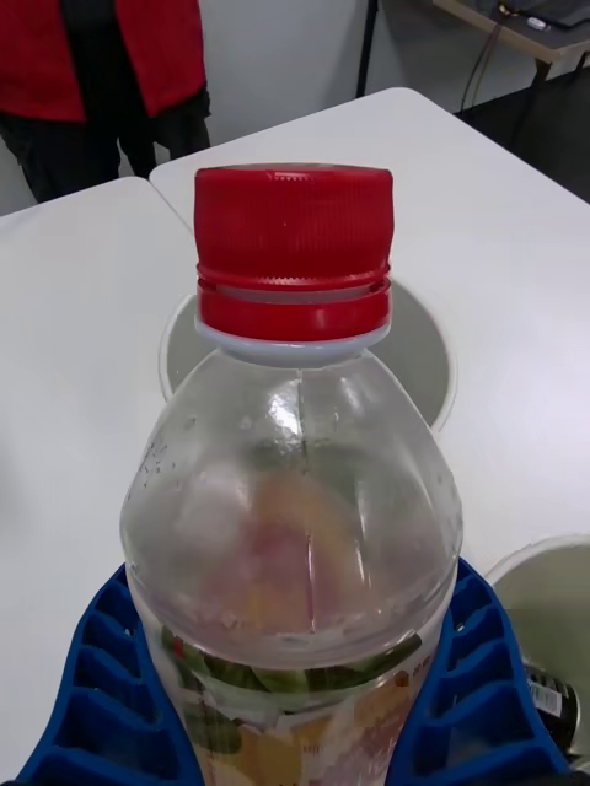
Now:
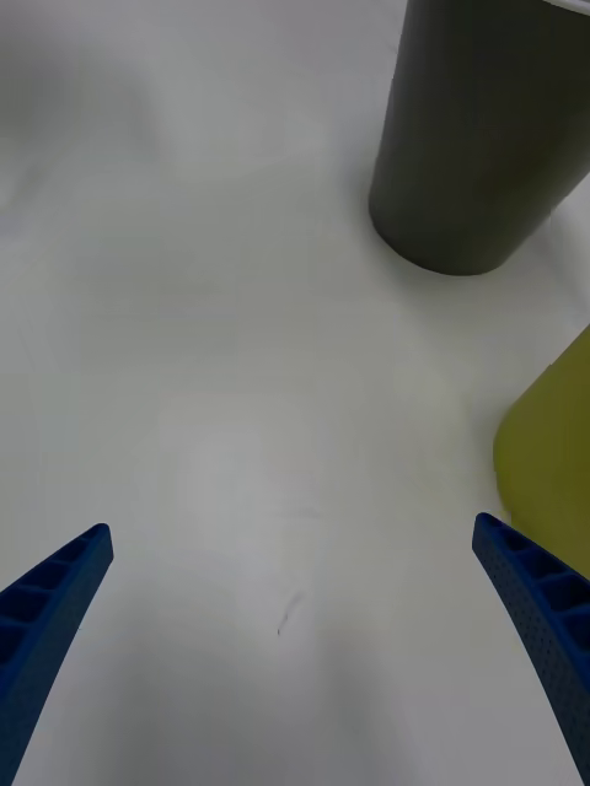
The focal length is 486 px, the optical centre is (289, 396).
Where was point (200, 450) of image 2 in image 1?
out of view
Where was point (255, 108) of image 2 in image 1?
[97, 424]
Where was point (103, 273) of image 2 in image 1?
out of view
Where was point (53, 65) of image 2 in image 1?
out of view
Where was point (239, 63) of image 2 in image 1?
[73, 374]
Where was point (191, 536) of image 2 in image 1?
out of view
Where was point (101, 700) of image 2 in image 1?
out of view
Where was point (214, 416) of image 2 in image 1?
out of view
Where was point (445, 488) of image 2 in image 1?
out of view
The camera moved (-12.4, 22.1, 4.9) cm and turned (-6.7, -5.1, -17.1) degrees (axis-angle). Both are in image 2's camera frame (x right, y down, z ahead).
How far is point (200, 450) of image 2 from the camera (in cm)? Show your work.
Match in image 1: out of view, so can't triangulate
Depth by eye ≈ 34.5 cm
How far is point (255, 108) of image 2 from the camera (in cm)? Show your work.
Match in image 1: (97, 424)
Lens distortion: small
With the camera's turn undone = (97, 424) rotated by (6.7, 5.1, 17.1) degrees = (152, 318)
Disparity in y = 318 - 108 = 210 px
Pixels from centre = 318 - 396 = -78 px
Depth = (focal length * move down - pixels from centre * move ahead) / disparity = (486 * 22.1 - (-78) * 4.9) / 210 = (10740.6 - (-382.2)) / 210 = 11122.8 / 210 = 53.0 cm
